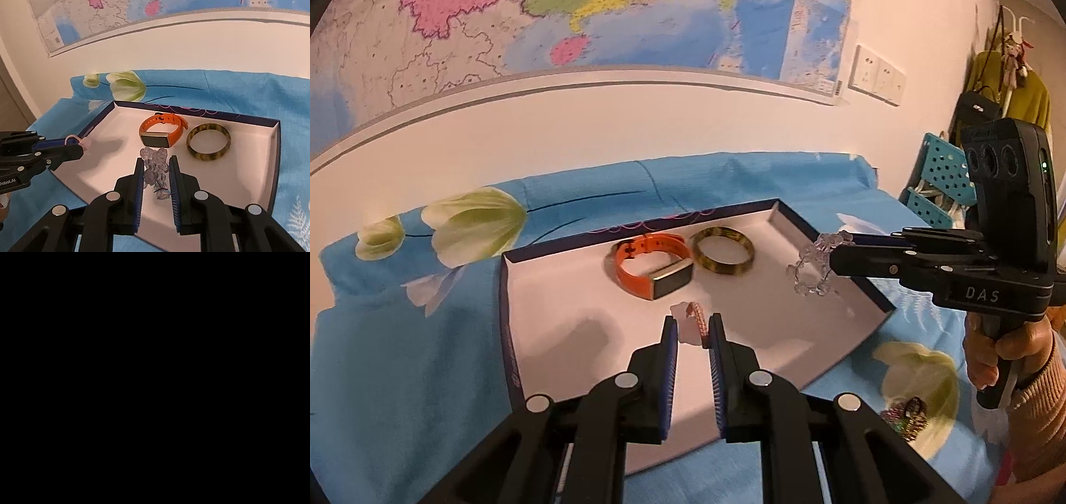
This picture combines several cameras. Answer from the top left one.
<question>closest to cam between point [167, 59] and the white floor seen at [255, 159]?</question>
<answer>the white floor seen at [255, 159]</answer>
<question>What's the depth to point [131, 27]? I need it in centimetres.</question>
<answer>32.2 centimetres</answer>
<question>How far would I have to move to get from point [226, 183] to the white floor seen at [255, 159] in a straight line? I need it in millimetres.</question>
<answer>50 millimetres</answer>
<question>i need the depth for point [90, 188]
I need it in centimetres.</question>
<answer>23.1 centimetres</answer>
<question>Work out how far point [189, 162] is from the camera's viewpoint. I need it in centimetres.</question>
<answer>22.1 centimetres</answer>
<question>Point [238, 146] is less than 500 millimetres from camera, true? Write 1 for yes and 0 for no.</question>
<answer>1</answer>
